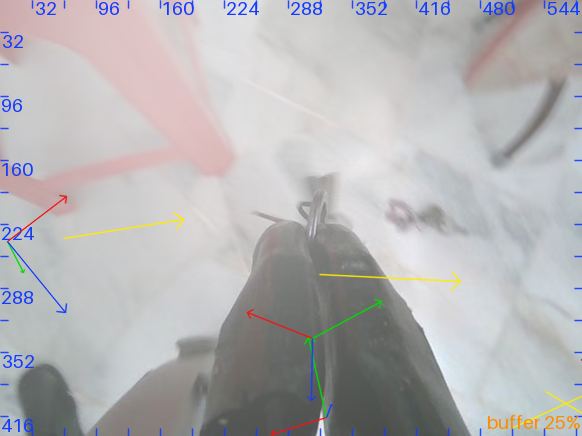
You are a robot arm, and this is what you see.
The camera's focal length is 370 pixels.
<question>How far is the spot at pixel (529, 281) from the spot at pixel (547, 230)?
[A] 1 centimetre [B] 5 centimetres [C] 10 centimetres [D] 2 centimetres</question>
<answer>[C] 10 centimetres</answer>
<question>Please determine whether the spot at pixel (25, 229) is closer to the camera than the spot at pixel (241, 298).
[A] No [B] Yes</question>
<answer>[A] No</answer>
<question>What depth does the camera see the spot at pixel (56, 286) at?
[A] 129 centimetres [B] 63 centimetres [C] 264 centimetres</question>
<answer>[B] 63 centimetres</answer>
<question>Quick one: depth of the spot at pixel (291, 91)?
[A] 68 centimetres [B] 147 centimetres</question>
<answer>[A] 68 centimetres</answer>
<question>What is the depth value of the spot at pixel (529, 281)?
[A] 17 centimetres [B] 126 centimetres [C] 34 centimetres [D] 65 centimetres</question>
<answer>[D] 65 centimetres</answer>
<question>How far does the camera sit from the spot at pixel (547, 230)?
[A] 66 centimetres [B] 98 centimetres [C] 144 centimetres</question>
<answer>[A] 66 centimetres</answer>
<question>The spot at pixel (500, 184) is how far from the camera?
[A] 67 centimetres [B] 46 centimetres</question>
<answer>[A] 67 centimetres</answer>
